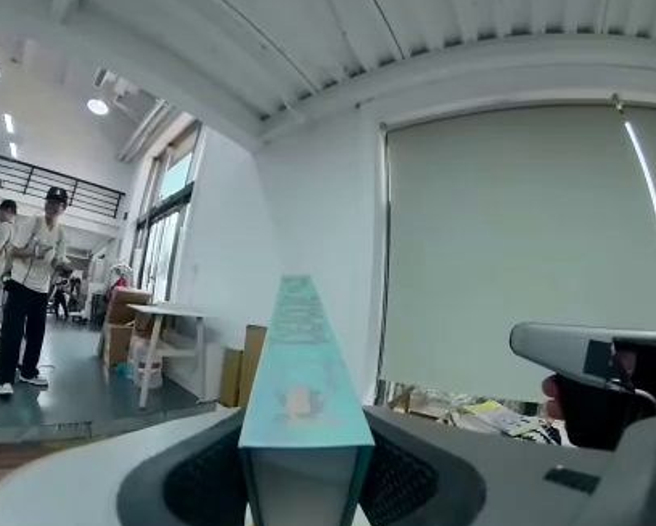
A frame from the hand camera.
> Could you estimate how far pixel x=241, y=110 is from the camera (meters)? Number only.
1.93
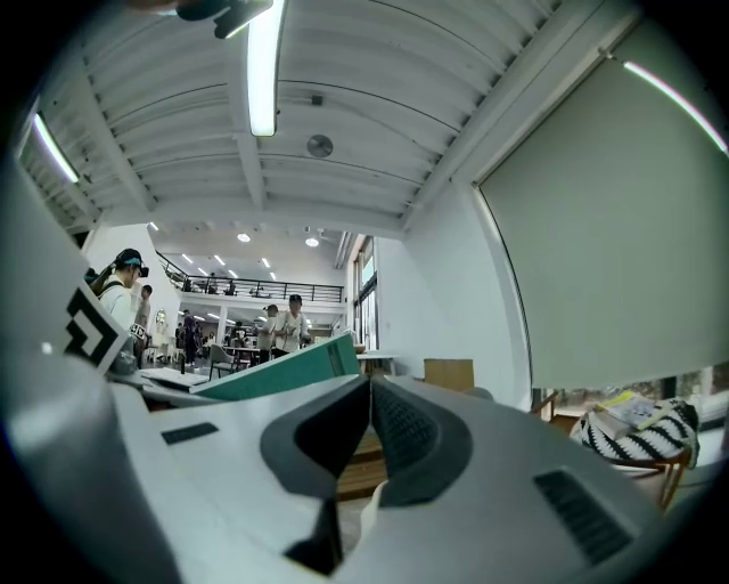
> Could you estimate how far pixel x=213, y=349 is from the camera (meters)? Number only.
2.01
